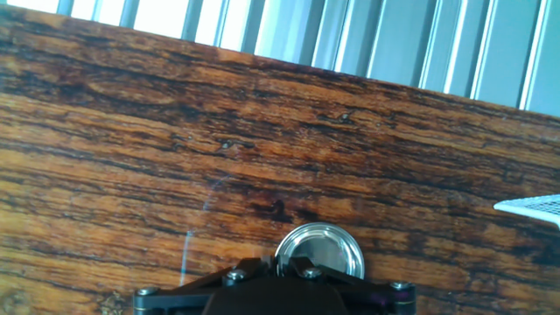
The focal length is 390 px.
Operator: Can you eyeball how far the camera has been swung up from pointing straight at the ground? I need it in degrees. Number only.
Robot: 5
